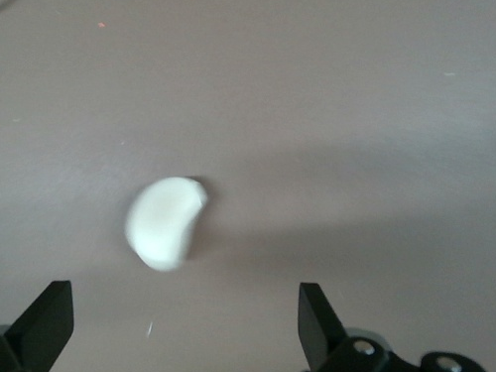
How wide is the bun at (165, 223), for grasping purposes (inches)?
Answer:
approx. 2.1 inches
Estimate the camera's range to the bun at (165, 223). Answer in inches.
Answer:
approx. 11.6 inches
